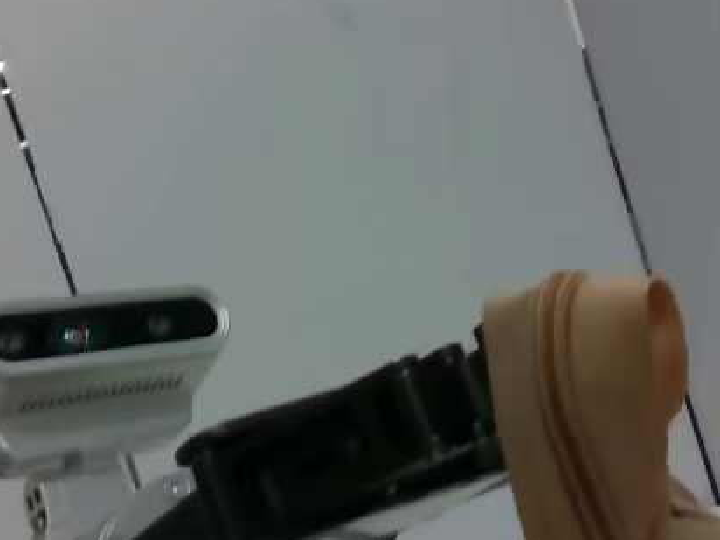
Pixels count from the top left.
(1) depth from camera for point (88,20)
Tell me briefly.
Solution: The camera depth at point (88,20) is 28.6 in.
(2) depth from camera for point (152,172)
Tell me briefly.
Solution: The camera depth at point (152,172) is 29.0 in.
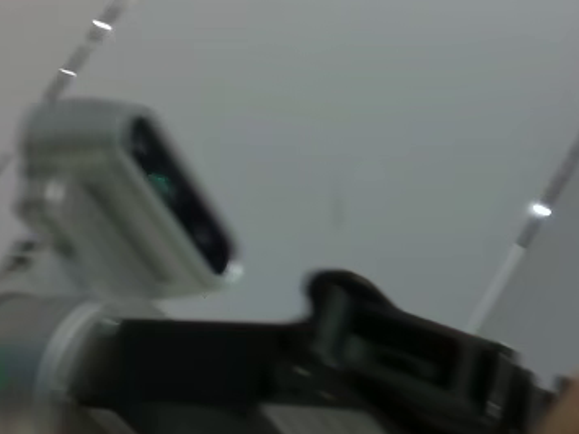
(3) depth from camera for point (38,232)
Tell me briefly.
Solution: The camera depth at point (38,232) is 15.6 in.
(4) depth from camera for point (266,224)
Tell me briefly.
Solution: The camera depth at point (266,224) is 32.5 in.
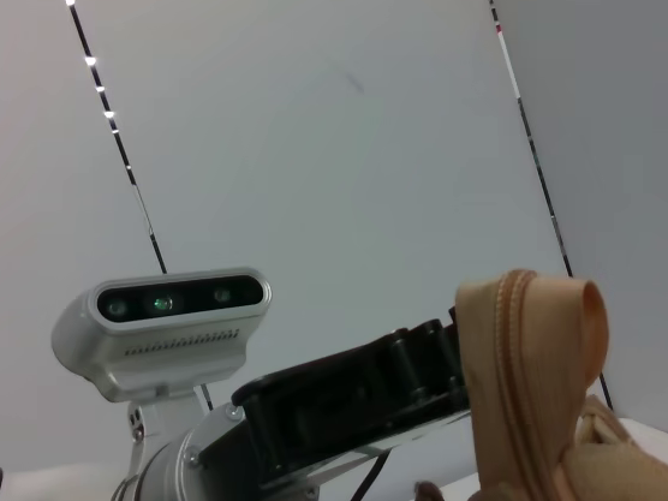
(5) depth from camera for point (410,131)
Tell me briefly.
Solution: The camera depth at point (410,131) is 31.0 in.
(6) depth from camera for point (340,107)
Tell me briefly.
Solution: The camera depth at point (340,107) is 30.2 in.
